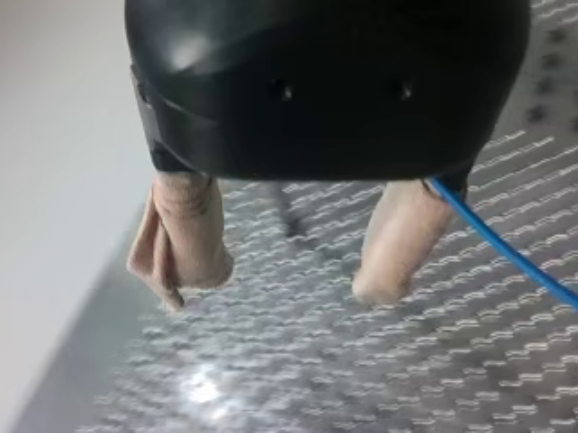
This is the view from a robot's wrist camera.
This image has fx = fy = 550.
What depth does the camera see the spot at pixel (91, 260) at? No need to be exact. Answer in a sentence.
In camera coordinates, the spot at pixel (91, 260) has a depth of 0.39 m.
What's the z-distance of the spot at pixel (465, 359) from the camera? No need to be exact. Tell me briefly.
The spot at pixel (465, 359) sits 0.33 m from the camera.
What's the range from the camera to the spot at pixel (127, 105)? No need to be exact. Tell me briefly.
The depth at the spot at pixel (127, 105) is 0.48 m.
